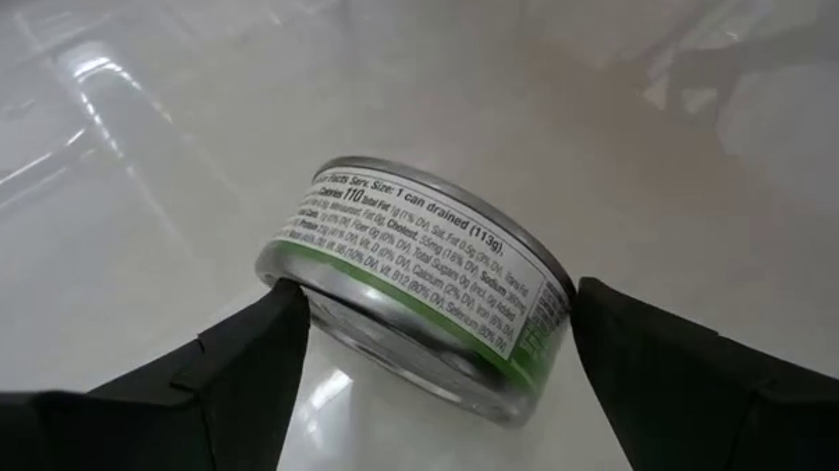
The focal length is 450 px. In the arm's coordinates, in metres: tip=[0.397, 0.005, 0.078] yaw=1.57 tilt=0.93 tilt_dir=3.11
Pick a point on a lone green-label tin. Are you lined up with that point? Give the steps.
Lone green-label tin: at (415, 279)
Where the gripper would land, going straight down: (439, 304)
Gap right in the picture ≈ -0.008 m
Gap up in the picture ≈ -0.005 m, ignoring height (the point only appears above the landing spot because of the viewpoint)
Picture right, in the arm's axes = (cos(yaw), sin(yaw)) = (cos(1.57), sin(1.57)) = (0.001, 1.000)
Picture up, in the arm's axes = (-sin(yaw), cos(yaw)) = (-1.000, 0.001)
Move = gap right * picture right + gap up * picture up = -0.008 * (0.001, 1.000) + (-0.005) * (-1.000, 0.001) = (0.005, -0.008) m
New position = tip + move = (0.397, 0.005) + (0.005, -0.008) = (0.402, -0.003) m
Distance to move = sqrt(0.005^2 + (-0.008)^2) = 0.009 m
Lined up (within 0.02 m)? 0.009 < 0.02, so yes
